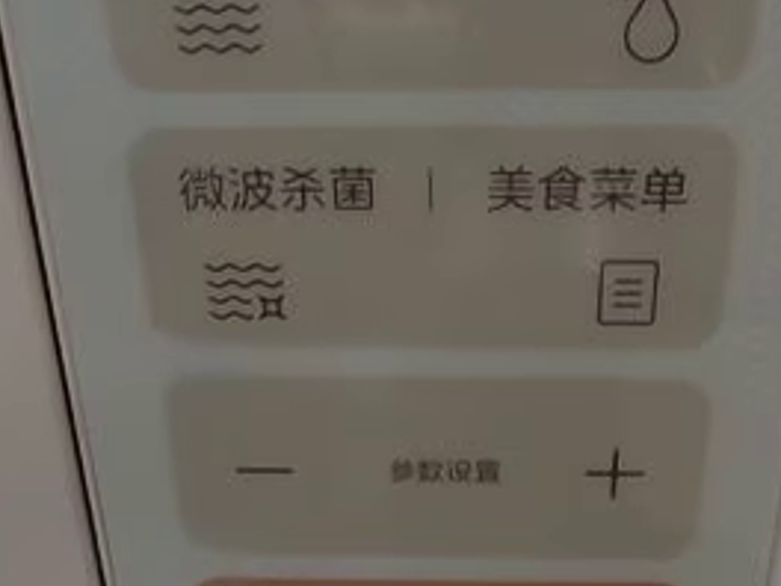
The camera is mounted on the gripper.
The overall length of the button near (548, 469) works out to 0.058 m.
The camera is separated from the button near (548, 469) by 0.128 m.
